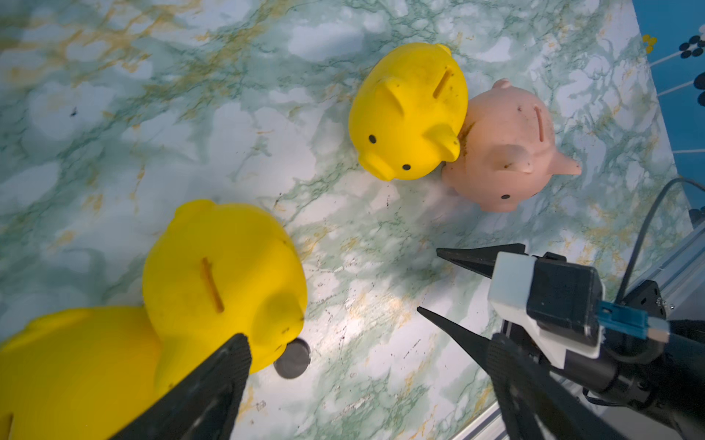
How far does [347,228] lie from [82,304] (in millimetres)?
231

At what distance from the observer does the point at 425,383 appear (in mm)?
294

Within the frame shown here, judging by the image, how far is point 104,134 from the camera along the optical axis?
210 millimetres

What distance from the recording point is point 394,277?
0.286m

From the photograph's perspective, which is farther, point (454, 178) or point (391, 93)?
point (454, 178)

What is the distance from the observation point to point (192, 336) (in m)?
0.141

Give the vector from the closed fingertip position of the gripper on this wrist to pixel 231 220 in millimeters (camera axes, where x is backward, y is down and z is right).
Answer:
(-65, -42, -86)

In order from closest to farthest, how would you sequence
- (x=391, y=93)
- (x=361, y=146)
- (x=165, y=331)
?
(x=165, y=331), (x=391, y=93), (x=361, y=146)

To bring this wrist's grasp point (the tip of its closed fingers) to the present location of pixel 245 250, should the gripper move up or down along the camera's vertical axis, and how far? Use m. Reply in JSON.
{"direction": "up", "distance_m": 0.024}

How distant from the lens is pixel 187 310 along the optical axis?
0.139m

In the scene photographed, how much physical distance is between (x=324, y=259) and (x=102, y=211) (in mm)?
193

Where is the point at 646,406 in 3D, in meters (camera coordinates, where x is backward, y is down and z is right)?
(-0.162, 0.123, 0.184)

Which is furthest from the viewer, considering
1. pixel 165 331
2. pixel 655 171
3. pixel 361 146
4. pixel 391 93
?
pixel 655 171

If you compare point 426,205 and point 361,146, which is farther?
point 426,205

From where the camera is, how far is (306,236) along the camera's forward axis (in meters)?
0.257

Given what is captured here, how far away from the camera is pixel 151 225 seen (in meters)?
0.218

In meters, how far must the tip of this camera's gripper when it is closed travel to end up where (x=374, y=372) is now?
0.218

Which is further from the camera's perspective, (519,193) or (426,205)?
(426,205)

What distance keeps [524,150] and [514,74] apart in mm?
198

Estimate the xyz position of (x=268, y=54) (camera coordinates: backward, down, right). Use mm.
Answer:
(-249, -145, -97)

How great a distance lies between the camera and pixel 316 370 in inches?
10.13

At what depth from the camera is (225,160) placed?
23.6 cm

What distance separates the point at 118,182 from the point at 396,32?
0.314 metres

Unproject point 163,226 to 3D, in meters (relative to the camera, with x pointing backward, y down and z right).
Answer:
(-0.221, 0.016, -0.180)

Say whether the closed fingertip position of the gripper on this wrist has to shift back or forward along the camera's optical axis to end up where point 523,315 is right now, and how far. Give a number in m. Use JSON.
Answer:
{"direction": "forward", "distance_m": 0.039}

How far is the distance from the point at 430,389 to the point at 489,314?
0.115m

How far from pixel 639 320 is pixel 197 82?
1.152 feet
